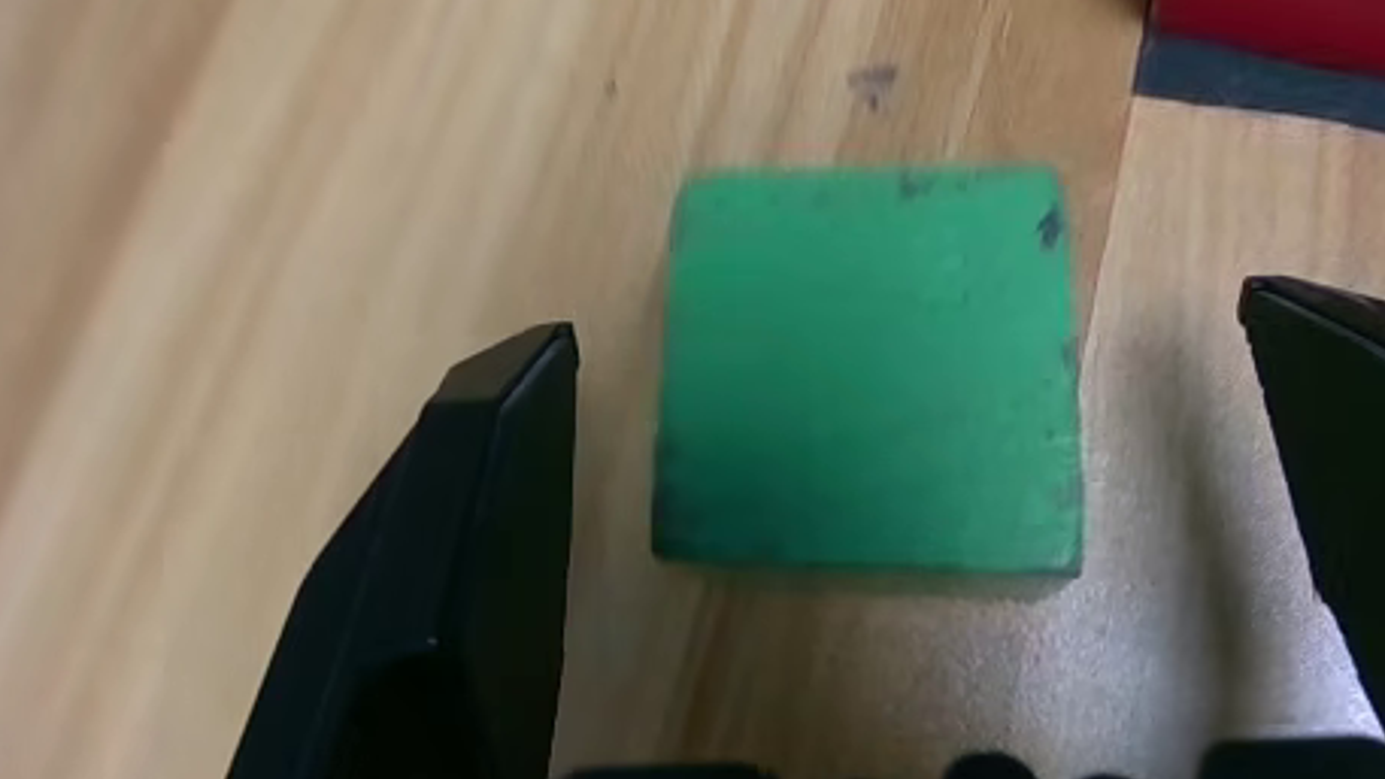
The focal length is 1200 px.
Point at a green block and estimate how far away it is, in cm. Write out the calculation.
Position in the image: (871, 331)
Edge pixels: (665, 372), (1074, 372)
Size in pixels = 1074 - 665 = 409 px
Actual size ≈ 4.0 cm
Depth = focal length × actual size / size in pixels = 1200 × 4.0 / 409 = 11.7 cm
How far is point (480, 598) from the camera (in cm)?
8.3
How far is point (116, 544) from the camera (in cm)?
16.0
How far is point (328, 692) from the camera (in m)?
0.072
